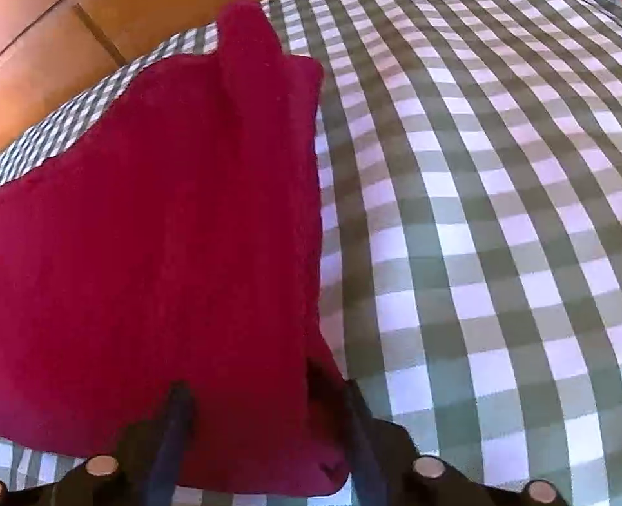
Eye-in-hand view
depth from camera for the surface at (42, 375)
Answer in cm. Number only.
14.4
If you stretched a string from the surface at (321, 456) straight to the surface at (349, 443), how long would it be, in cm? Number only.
1.4
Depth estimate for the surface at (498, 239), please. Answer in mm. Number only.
154
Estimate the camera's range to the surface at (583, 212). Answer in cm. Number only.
14.7
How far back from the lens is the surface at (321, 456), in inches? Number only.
4.2
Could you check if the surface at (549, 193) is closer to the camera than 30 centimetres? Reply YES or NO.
YES
